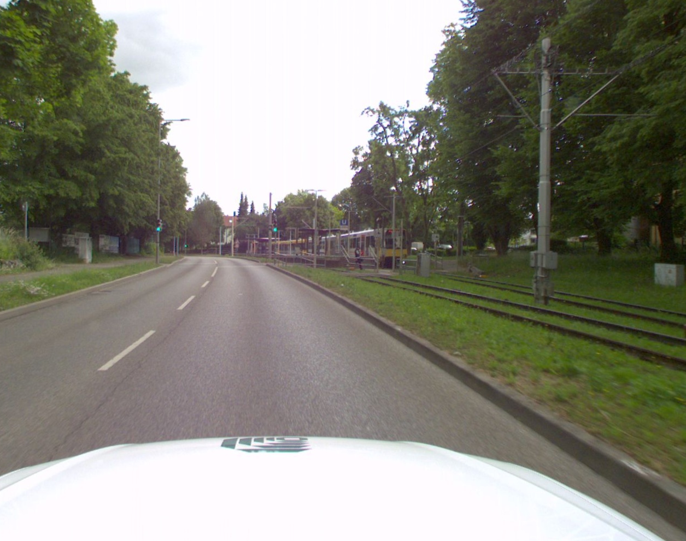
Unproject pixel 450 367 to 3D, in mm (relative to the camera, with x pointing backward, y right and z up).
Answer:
(-6364, 1132, -1062)

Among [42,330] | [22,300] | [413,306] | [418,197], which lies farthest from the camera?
[418,197]

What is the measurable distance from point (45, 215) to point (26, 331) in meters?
26.6

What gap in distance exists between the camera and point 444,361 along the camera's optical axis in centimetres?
659

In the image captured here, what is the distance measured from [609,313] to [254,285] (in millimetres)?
10159

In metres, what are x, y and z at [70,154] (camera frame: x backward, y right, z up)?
(-29.64, -16.67, 6.94)

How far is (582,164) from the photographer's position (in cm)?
2815

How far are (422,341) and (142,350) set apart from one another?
3860 mm

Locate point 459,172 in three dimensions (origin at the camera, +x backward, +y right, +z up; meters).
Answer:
(-39.37, 7.91, 7.03)

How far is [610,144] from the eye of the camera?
77.2ft

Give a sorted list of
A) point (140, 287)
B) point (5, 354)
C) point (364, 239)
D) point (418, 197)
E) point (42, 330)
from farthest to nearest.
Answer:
point (418, 197)
point (364, 239)
point (140, 287)
point (42, 330)
point (5, 354)

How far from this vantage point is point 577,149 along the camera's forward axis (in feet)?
92.9

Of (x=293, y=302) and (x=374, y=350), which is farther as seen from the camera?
(x=293, y=302)

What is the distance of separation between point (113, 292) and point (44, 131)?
14188mm

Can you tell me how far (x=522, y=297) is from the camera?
19.2 metres

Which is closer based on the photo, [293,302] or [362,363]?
[362,363]

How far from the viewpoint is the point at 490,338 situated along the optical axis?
7.58 meters

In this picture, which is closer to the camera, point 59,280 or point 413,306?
point 413,306

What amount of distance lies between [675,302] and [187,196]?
161ft

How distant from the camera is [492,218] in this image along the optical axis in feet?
125

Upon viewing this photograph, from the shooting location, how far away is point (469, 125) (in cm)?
3522

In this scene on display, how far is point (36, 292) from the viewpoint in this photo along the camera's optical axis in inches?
473

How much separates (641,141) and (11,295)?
22.6 meters
